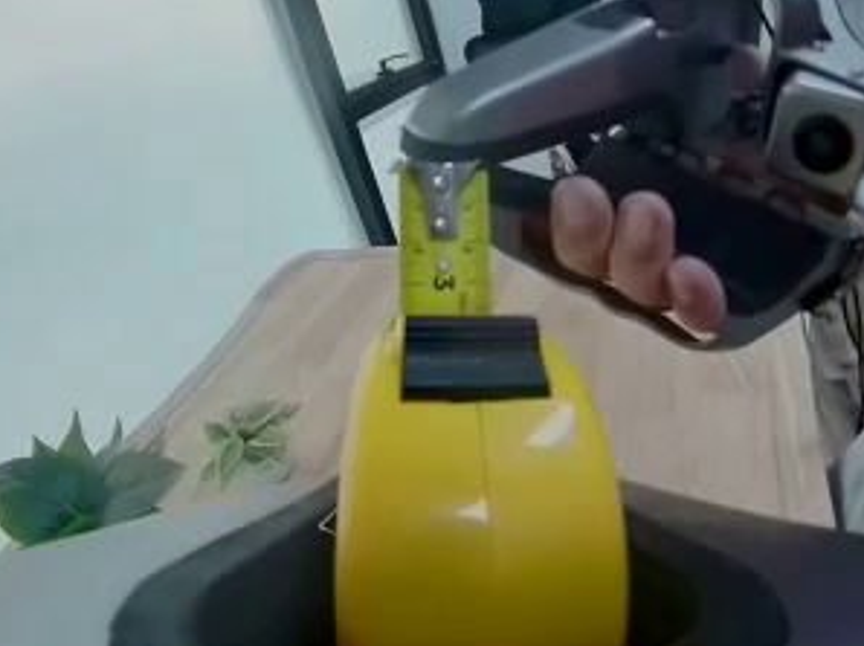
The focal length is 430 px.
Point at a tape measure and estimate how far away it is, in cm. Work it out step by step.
Location: (445, 265)
Edges: (401, 238), (488, 238)
Size in the image = 488 − 401 = 87 px
Physical size ≈ 2.3 cm
Depth = focal length × physical size ÷ size in the image = 430 × 2.3 ÷ 87 = 11.4 cm
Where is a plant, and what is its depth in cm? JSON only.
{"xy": [250, 438], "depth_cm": 32.7}
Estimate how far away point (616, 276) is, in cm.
11.6
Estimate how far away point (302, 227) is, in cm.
128.0
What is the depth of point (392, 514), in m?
0.065
